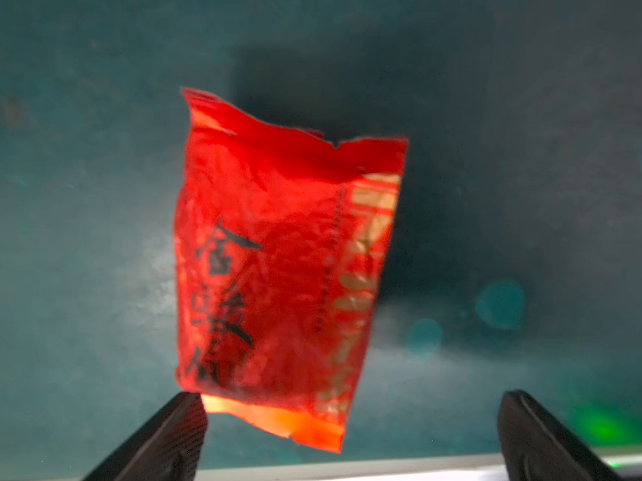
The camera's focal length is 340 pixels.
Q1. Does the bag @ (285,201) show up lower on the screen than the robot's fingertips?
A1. no

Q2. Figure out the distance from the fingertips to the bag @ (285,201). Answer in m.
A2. 0.060 m

